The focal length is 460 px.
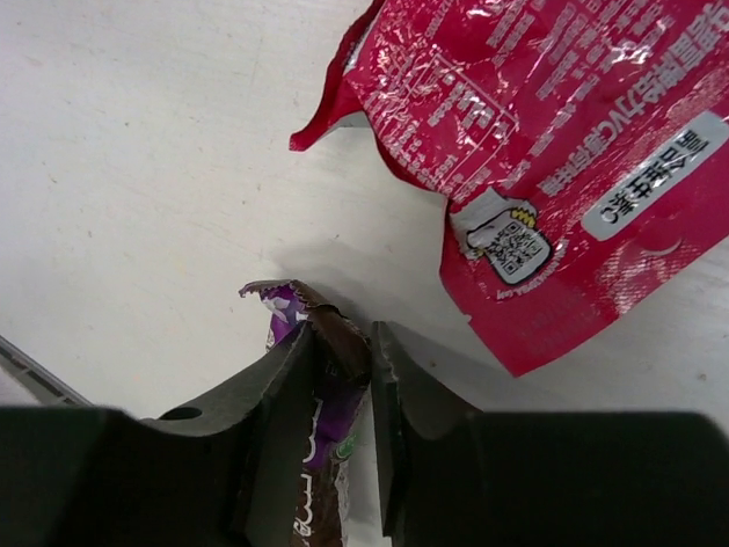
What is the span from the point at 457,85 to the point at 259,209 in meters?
0.088

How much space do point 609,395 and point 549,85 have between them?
0.083 meters

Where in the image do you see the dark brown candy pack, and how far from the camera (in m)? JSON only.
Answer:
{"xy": [329, 345], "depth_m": 0.139}

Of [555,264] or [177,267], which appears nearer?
[555,264]

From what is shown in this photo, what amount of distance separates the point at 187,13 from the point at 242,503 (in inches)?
5.92

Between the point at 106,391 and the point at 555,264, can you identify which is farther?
the point at 106,391

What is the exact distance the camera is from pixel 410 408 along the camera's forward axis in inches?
3.10

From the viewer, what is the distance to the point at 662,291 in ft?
0.351

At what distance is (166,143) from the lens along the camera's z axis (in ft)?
0.573

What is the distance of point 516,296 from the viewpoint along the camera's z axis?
0.105 m

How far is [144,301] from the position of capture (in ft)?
0.731

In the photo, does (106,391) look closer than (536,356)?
No

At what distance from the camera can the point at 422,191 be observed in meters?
0.129

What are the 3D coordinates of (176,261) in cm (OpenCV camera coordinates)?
(-8.2, -0.5, 19.8)

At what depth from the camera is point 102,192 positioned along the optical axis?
8.19 inches

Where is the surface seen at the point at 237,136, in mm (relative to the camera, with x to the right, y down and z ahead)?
(-44, -47, 156)

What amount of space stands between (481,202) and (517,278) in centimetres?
1.9

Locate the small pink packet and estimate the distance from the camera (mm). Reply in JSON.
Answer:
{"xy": [548, 148], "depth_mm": 95}

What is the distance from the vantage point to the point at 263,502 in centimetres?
7.8
